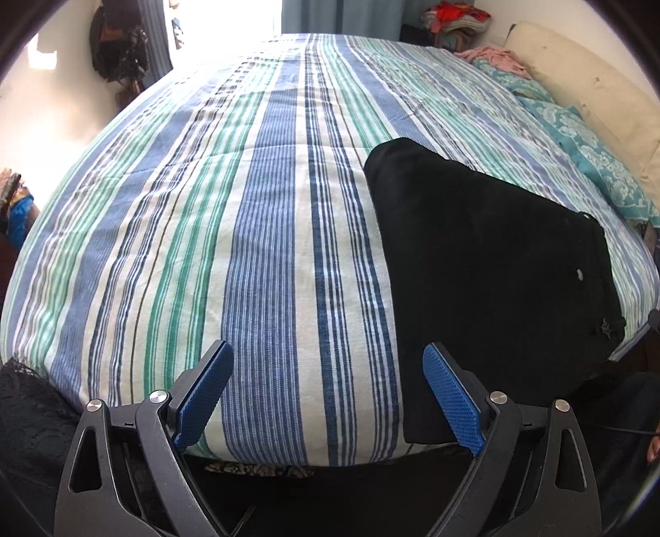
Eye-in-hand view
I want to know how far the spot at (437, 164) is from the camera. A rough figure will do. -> 20 centimeters
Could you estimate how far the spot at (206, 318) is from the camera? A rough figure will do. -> 17 centimeters
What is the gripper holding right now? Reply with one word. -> Nothing
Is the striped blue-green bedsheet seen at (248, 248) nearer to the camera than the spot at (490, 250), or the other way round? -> The spot at (490, 250)
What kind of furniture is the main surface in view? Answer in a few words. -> A bed
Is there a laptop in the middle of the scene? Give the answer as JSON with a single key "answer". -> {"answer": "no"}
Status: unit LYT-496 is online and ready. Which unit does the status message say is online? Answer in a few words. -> Unit LYT-496
